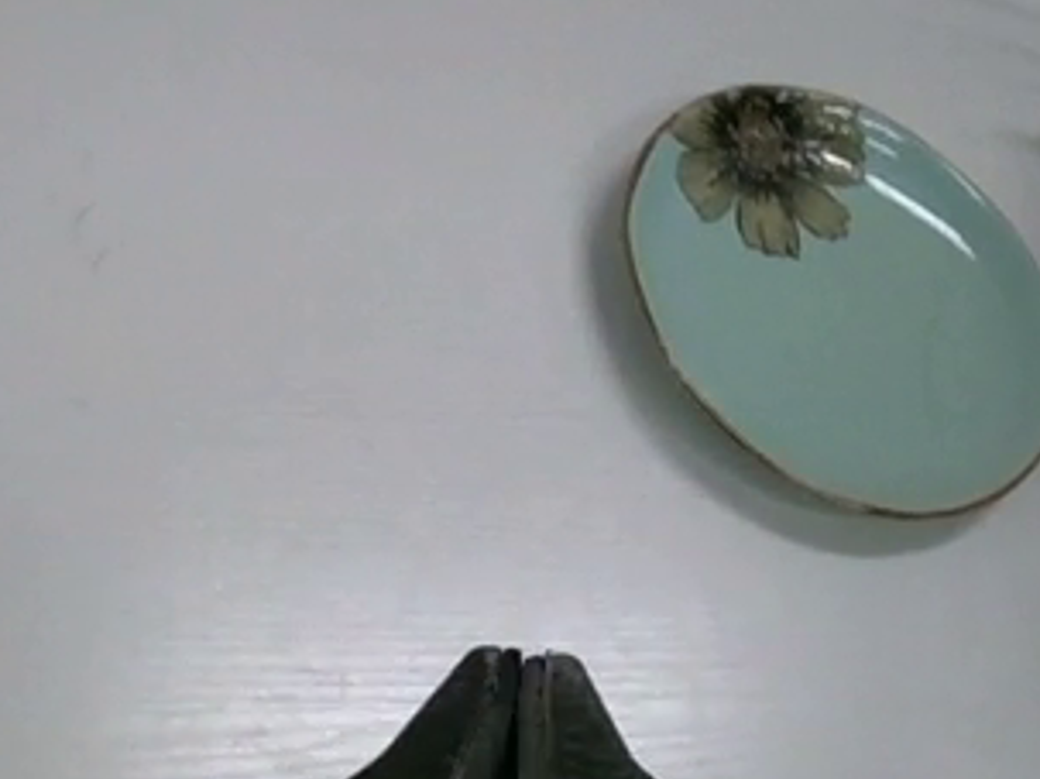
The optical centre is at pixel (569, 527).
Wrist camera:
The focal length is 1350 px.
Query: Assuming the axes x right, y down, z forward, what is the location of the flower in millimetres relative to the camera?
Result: (83, -156, 555)
